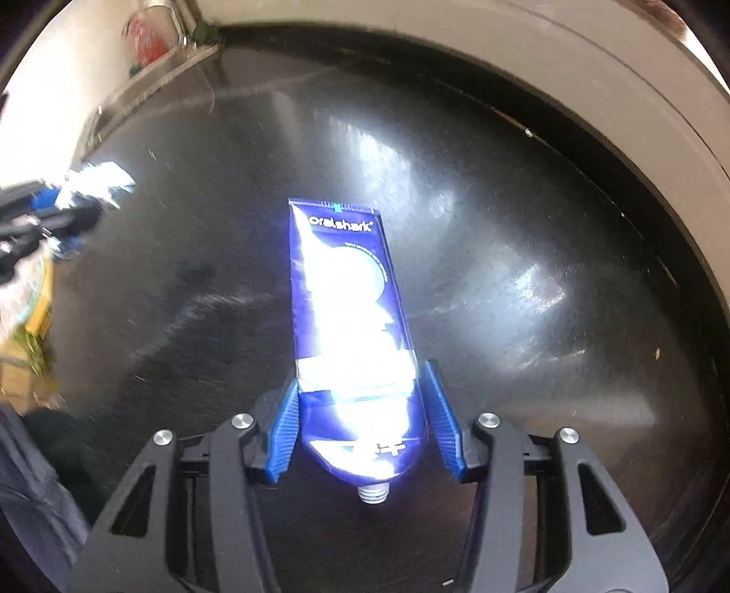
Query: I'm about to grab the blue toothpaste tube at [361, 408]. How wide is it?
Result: Approx. 46 mm
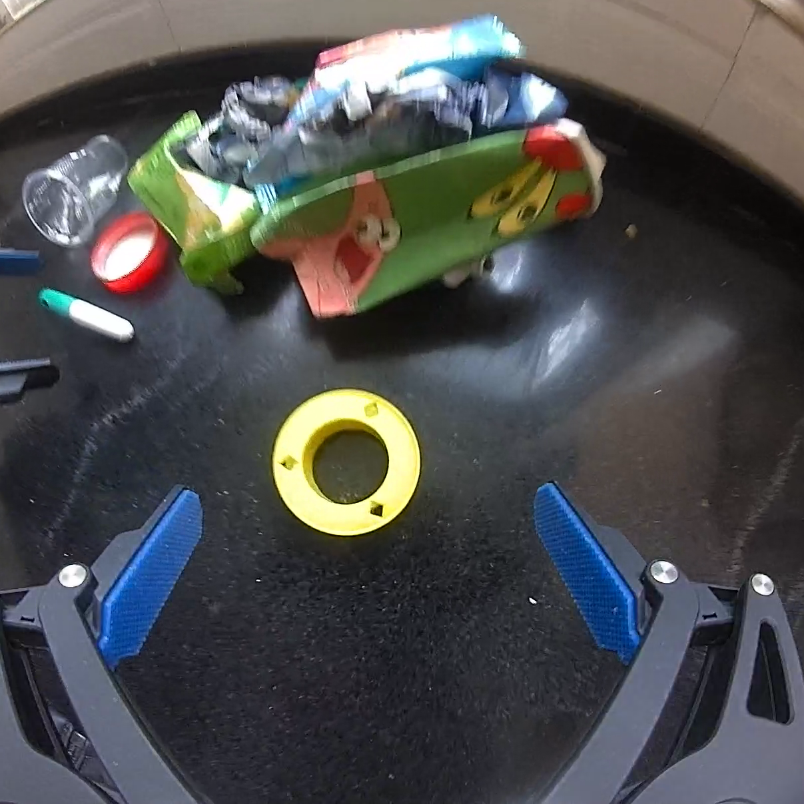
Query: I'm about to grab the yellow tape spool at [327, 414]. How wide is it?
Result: Approx. 56 mm
